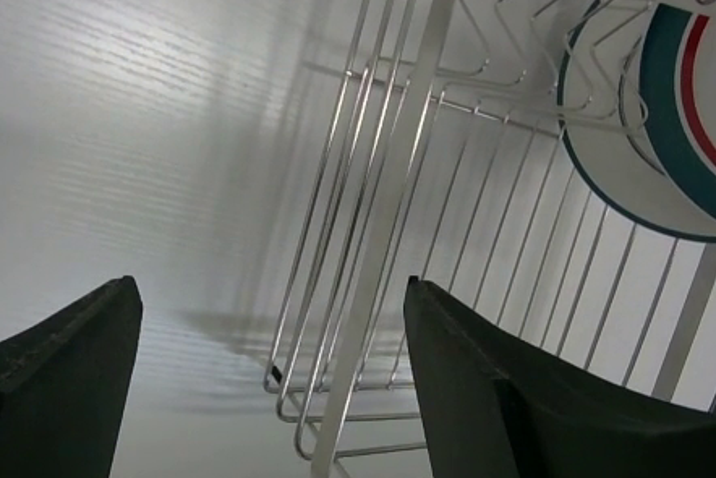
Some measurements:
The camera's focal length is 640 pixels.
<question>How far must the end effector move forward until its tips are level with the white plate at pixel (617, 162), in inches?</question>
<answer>8.3 in.</answer>
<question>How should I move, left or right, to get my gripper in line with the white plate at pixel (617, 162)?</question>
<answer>Right.</answer>
